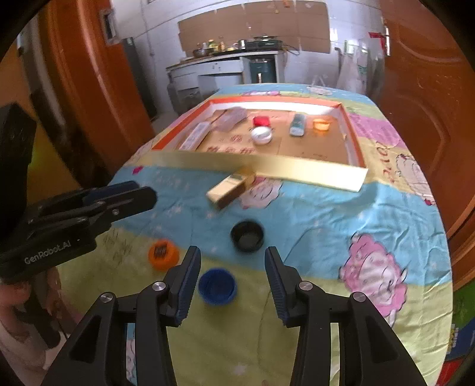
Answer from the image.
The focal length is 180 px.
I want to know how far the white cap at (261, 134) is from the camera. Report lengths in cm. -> Around 25.9cm.
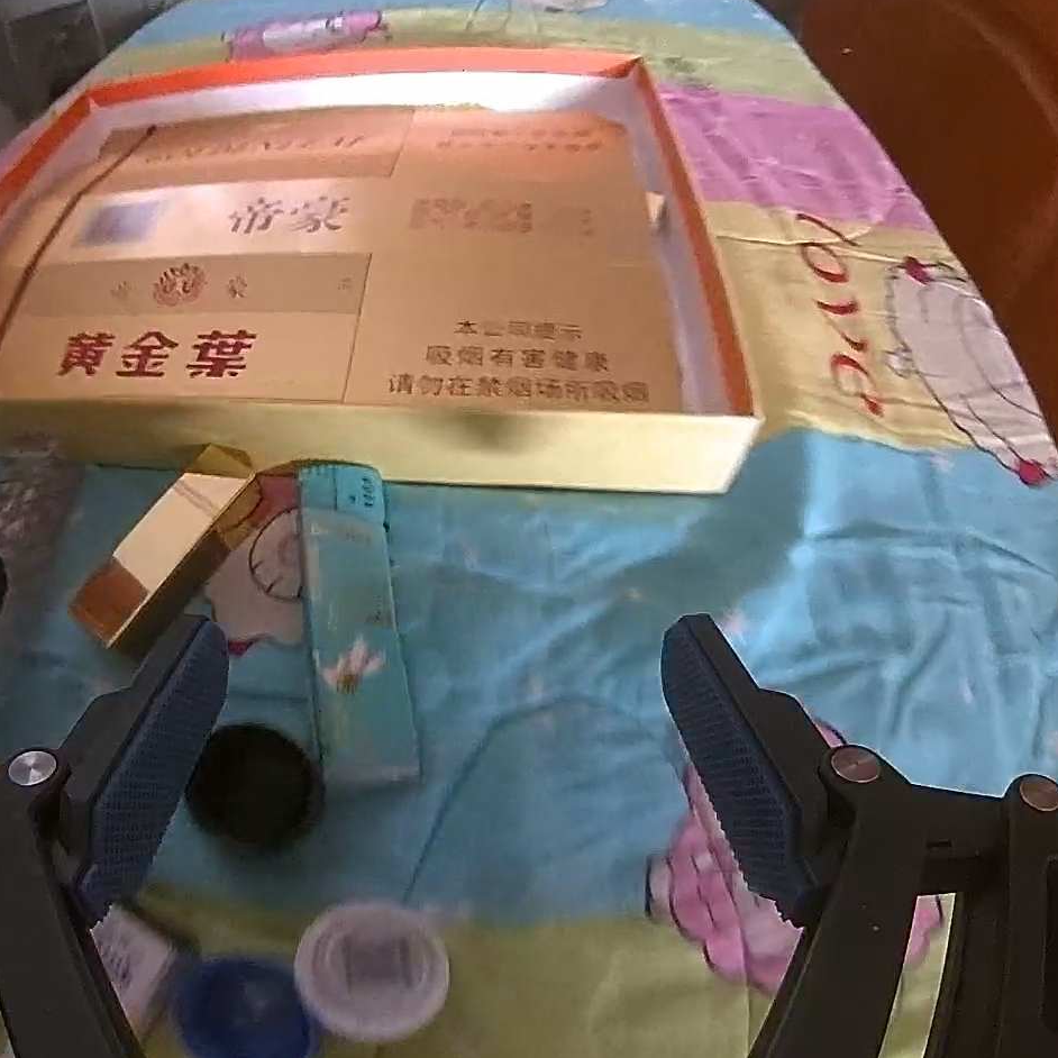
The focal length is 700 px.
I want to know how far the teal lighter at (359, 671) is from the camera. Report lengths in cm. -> Around 15.1cm.
